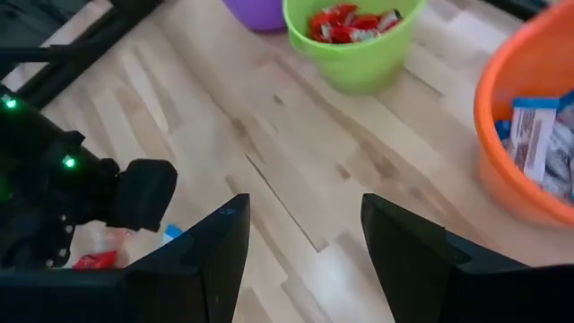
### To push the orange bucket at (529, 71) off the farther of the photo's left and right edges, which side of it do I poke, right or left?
Right

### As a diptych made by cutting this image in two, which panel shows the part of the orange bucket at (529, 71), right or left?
Right

